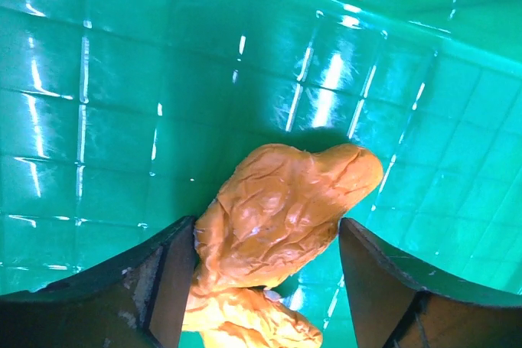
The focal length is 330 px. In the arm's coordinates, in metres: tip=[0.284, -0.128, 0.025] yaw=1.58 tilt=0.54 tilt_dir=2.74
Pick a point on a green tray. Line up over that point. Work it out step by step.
Green tray: at (110, 99)
Going straight down, the gripper lands at: (265, 226)
Gap right in the image: about -0.058 m
Gap up in the image: about 0.057 m
Image right, in the arm's axes = (cos(yaw), sin(yaw)) = (cos(1.58), sin(1.58)) = (-0.009, 1.000)
Image up, in the arm's axes = (-sin(yaw), cos(yaw)) = (-1.000, -0.009)
Move = gap right * image right + gap up * image up = -0.058 * (-0.009, 1.000) + 0.057 * (-1.000, -0.009) = (-0.056, -0.059) m
Goal = tip + move = (0.284, -0.128) + (-0.056, -0.059) = (0.228, -0.187) m
Length of the move = sqrt((-0.056)^2 + (-0.059)^2) = 0.081 m
Lined up before moving (within 0.02 m)? 0.081 >= 0.02, so no
